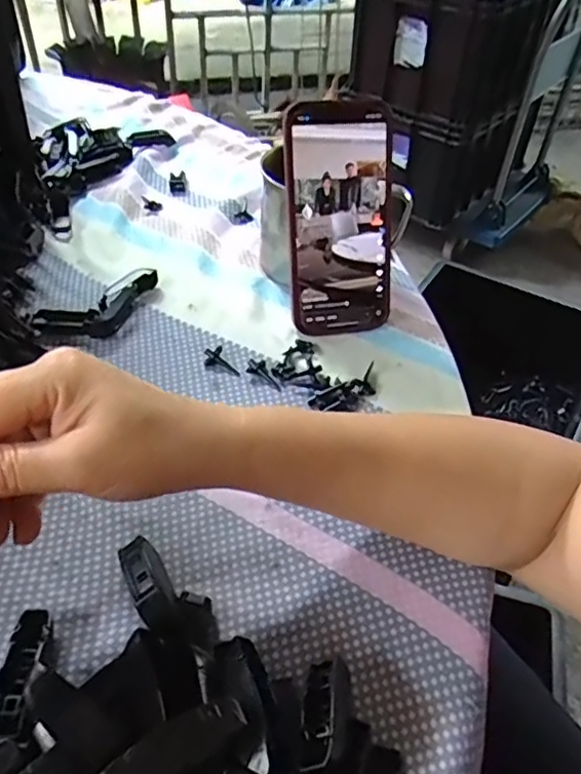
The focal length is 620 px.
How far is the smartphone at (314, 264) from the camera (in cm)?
44.1
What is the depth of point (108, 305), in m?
0.45
